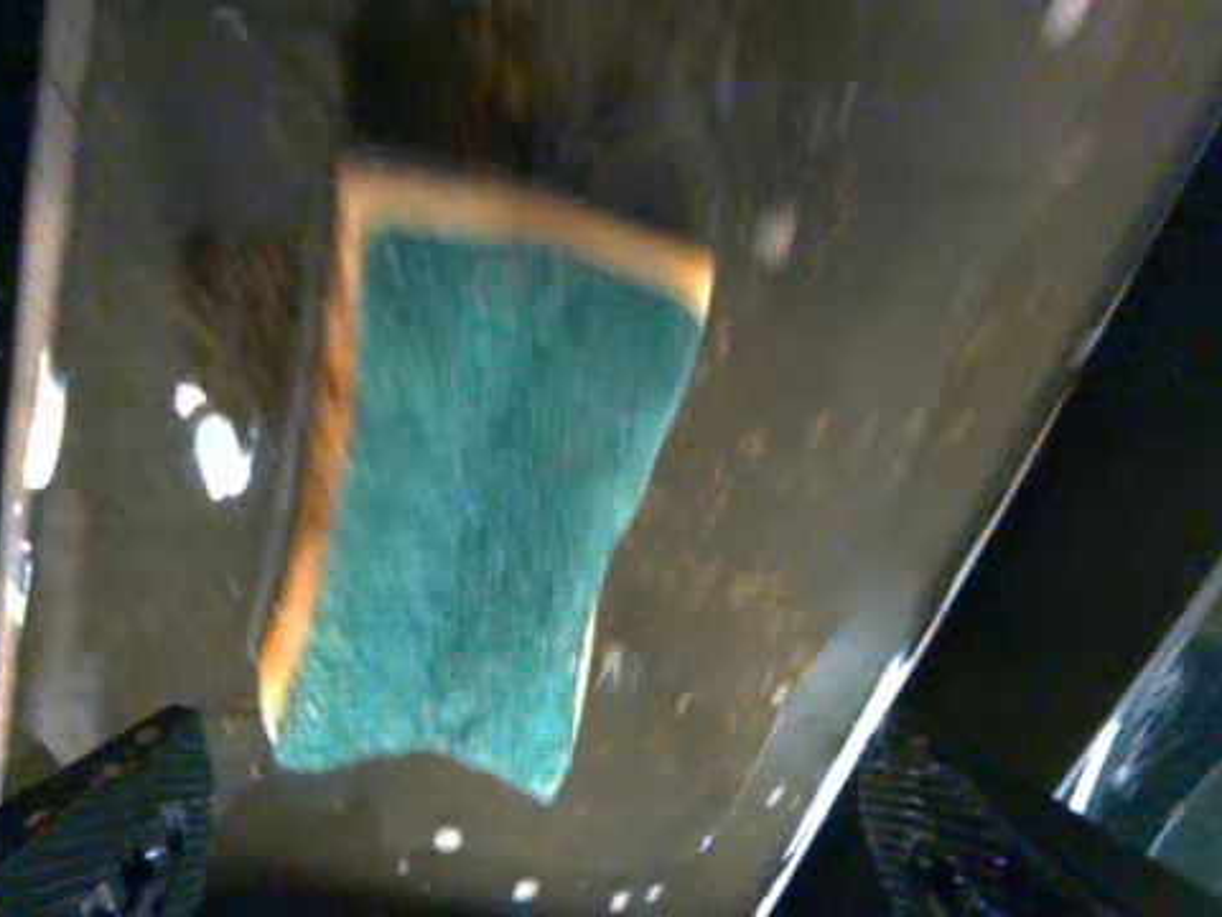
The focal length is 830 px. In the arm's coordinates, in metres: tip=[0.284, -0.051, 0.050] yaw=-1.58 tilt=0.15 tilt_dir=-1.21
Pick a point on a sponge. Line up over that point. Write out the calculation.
Sponge: pixel (467, 538)
Where the gripper would land: (501, 598)
Error right in the image ~ -0.005 m
Error up in the image ~ 0.011 m
Image right, in the arm's axes = (cos(yaw), sin(yaw)) = (cos(-1.58), sin(-1.58)) = (-0.009, -1.000)
Image up, in the arm's axes = (-sin(yaw), cos(yaw)) = (1.000, -0.009)
Move = error right * image right + error up * image up = -0.005 * (-0.009, -1.000) + 0.011 * (1.000, -0.009) = (0.011, 0.005) m
New position = tip + move = (0.284, -0.051) + (0.011, 0.005) = (0.295, -0.046) m
Distance to move = sqrt(0.011**2 + 0.005**2) = 0.012 m
Lined up already (within 0.02 m)? 0.012 < 0.02, so yes
